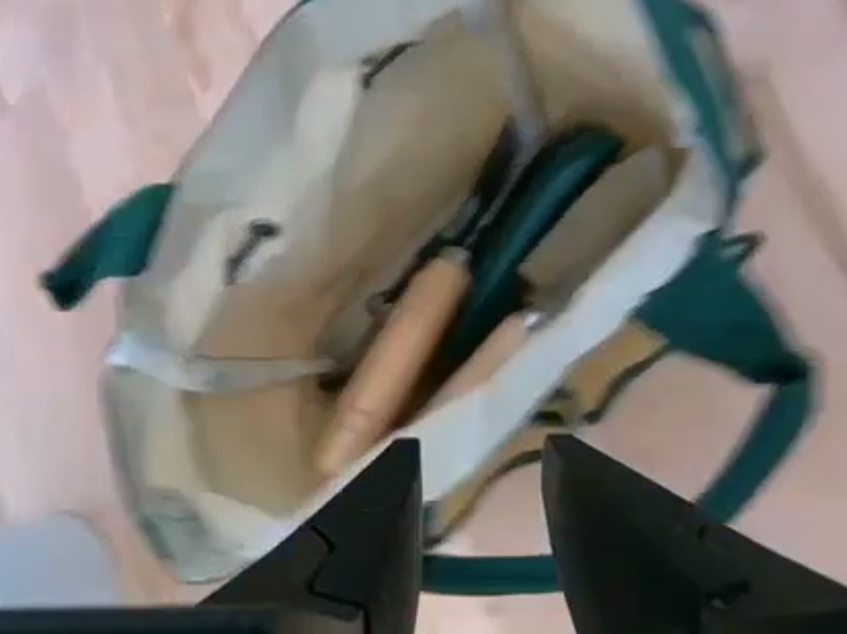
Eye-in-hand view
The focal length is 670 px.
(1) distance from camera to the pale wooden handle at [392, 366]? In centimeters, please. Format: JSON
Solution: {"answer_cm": 24.2}
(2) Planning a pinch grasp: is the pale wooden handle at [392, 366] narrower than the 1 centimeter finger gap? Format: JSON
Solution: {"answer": false}
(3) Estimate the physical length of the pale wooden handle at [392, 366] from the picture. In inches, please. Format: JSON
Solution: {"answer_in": 3.8}
